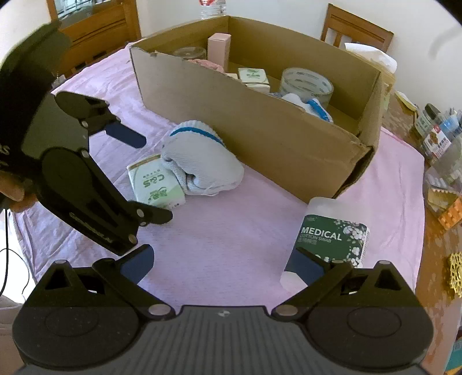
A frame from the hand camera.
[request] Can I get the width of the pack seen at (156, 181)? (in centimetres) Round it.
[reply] Just about 4 centimetres.
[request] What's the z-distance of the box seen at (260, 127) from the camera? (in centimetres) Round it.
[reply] Its depth is about 17 centimetres.
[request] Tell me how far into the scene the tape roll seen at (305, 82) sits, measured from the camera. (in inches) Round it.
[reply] That's 12 inches.
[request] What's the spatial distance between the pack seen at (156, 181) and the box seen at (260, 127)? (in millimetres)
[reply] It's about 109 millimetres.
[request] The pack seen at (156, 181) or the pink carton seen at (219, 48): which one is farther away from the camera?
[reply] The more distant is the pink carton.
